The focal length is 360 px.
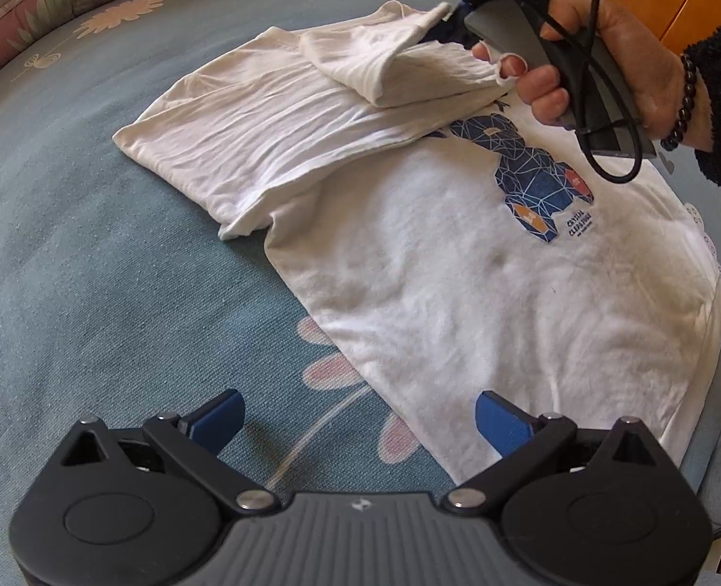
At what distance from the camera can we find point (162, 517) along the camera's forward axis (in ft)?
0.159

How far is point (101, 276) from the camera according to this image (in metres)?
0.167

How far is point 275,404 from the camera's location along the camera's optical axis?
0.519ft

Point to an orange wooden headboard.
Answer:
(703, 12)

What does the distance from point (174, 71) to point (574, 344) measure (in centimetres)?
38.8

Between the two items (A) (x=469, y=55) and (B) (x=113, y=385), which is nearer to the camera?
(B) (x=113, y=385)

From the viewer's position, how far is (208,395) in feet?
0.507

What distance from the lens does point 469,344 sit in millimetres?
183

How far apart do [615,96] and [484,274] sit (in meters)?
0.131

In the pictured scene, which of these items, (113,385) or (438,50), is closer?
(113,385)

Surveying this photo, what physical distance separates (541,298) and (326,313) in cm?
13.2

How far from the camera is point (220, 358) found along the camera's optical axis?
0.163m

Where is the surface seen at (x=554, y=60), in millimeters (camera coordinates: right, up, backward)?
(104, 128, -144)

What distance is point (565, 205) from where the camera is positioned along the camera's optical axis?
0.792 feet

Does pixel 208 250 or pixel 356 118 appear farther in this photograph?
pixel 356 118

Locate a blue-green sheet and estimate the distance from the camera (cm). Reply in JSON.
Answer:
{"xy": [99, 283], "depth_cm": 16.5}

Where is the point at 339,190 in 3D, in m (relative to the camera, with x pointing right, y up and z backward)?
(-0.013, 0.063, -0.215)

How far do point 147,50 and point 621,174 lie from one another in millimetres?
508

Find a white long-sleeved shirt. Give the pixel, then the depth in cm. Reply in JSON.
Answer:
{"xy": [461, 283], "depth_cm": 19.9}

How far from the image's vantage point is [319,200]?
20.9cm
